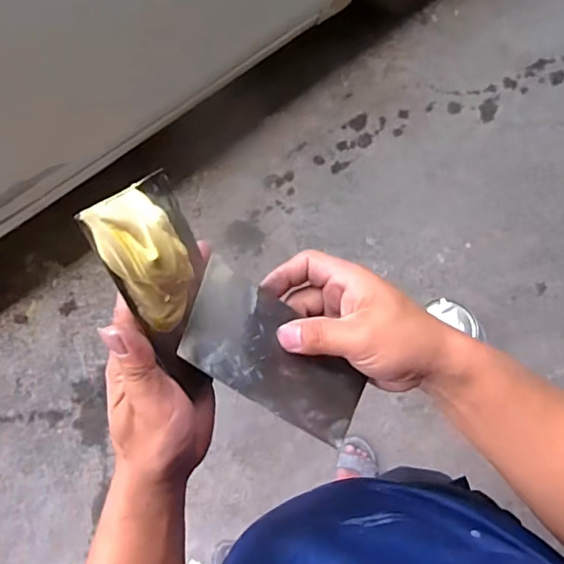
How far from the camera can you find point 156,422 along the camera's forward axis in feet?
0.973

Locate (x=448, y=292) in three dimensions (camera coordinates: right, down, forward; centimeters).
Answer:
(47.0, 3.3, 153.5)

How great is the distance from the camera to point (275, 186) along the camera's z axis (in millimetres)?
1623

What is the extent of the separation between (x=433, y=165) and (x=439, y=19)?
0.556m

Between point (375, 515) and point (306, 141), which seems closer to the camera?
point (375, 515)

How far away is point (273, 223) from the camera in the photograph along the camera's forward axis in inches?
62.37

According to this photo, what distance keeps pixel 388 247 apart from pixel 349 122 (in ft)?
1.435

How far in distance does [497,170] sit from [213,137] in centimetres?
86.5

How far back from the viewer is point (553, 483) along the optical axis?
1.166 ft

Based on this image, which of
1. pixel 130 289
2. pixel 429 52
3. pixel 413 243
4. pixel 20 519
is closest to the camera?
pixel 130 289

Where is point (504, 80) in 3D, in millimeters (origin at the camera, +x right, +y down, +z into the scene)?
(710, -642, 1785)

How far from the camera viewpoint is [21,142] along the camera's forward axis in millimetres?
1180

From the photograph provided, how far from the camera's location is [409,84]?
179.5cm

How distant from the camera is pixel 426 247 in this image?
1.573 metres

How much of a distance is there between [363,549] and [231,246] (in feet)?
4.111

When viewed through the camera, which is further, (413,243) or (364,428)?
(413,243)

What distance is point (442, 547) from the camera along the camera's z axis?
34.3 centimetres

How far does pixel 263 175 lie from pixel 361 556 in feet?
4.596

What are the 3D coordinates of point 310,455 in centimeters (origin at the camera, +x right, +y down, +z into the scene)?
(7.2, 43.8, 132.6)

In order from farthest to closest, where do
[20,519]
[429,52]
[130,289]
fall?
1. [429,52]
2. [20,519]
3. [130,289]

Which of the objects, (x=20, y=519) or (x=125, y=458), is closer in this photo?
(x=125, y=458)

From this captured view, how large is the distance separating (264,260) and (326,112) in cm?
55.5

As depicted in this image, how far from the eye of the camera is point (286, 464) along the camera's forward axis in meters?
1.328
